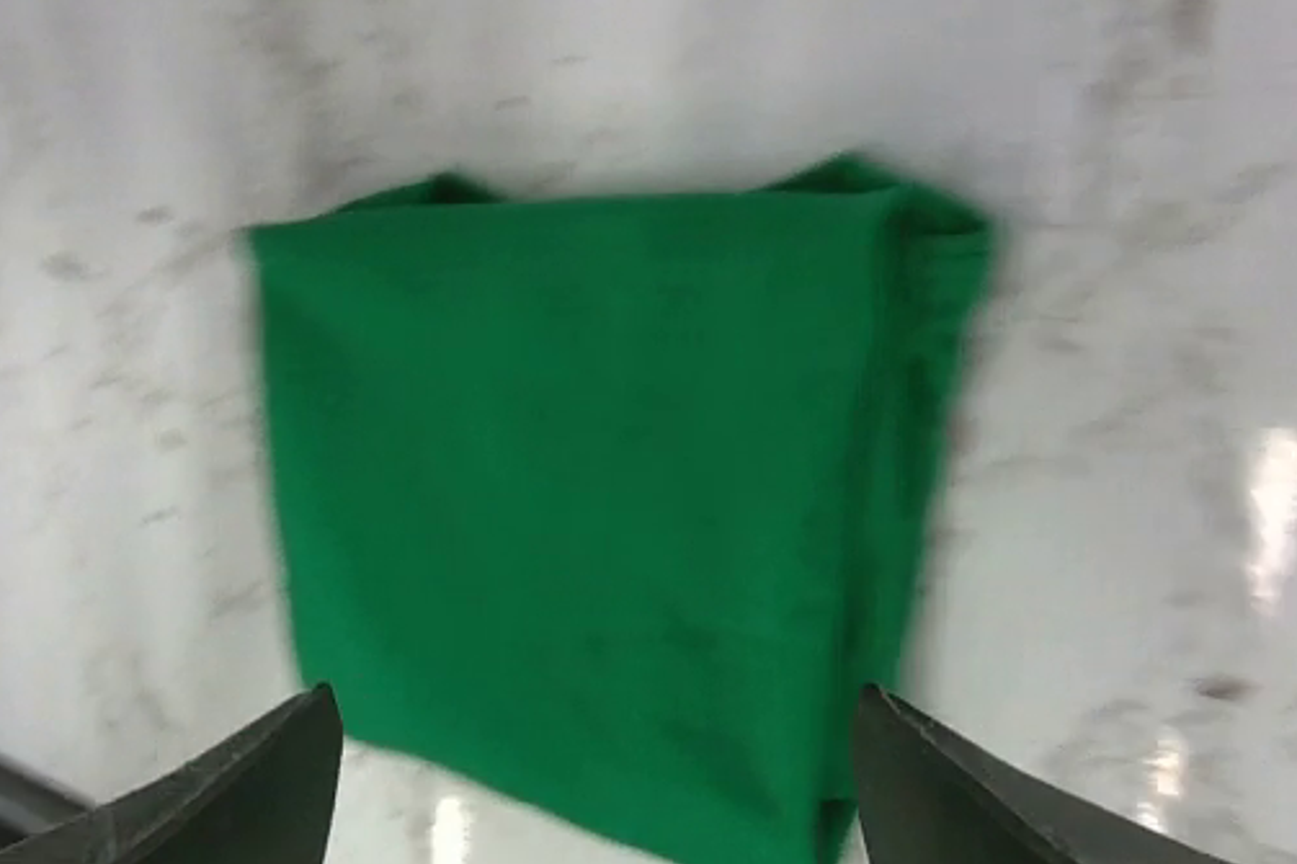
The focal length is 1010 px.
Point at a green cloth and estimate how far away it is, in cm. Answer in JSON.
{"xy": [607, 447], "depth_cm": 30.1}
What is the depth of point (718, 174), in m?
0.29
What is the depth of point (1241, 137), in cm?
23.0
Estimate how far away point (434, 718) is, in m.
0.34
